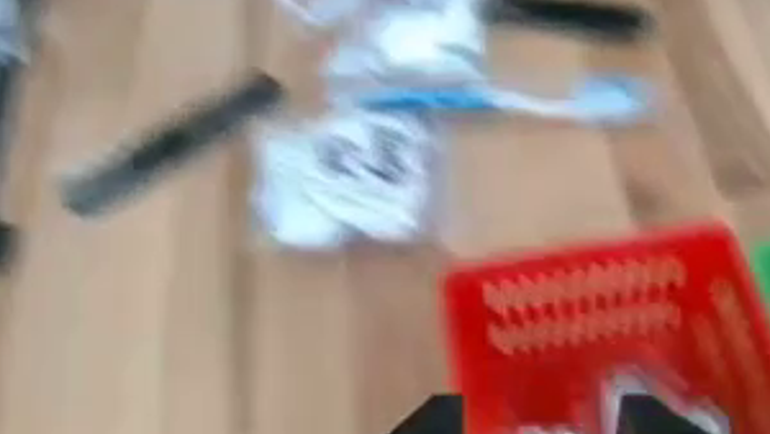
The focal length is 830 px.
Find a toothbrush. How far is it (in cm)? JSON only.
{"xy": [607, 101], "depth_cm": 42.8}
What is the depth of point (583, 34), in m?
0.459
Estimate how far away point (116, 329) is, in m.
0.380
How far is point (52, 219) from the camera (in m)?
0.419
